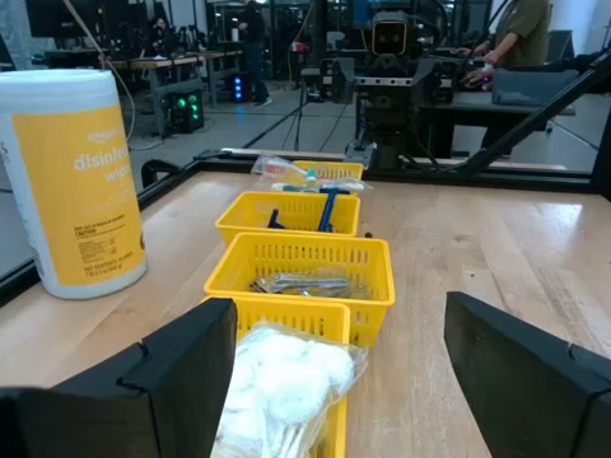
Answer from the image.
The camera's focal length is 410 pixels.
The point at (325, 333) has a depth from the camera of 323 mm.
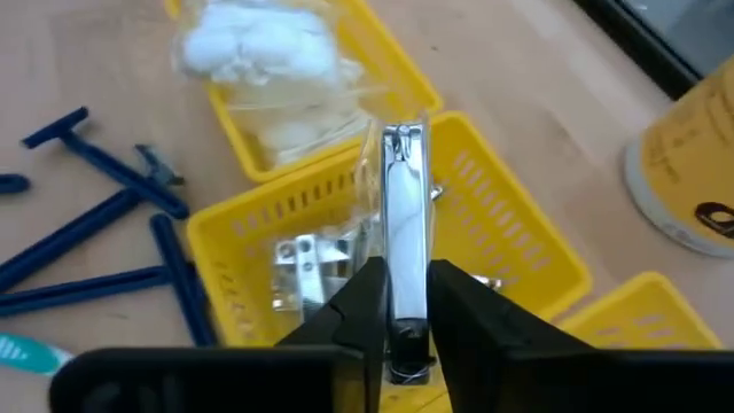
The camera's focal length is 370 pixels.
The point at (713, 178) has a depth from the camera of 210 mm.
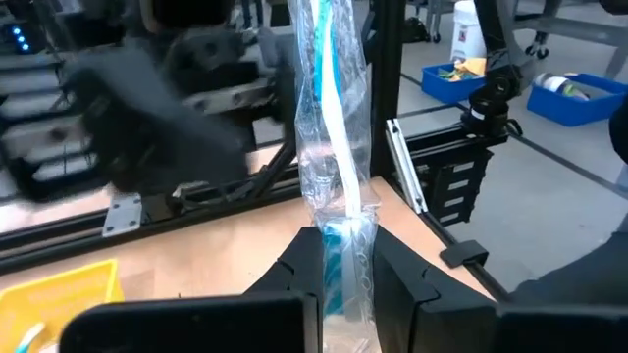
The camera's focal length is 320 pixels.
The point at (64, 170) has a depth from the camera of 131 mm.
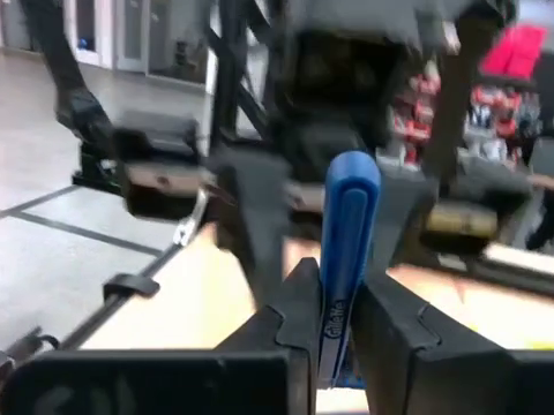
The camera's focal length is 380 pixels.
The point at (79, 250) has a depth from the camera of 2010 mm.
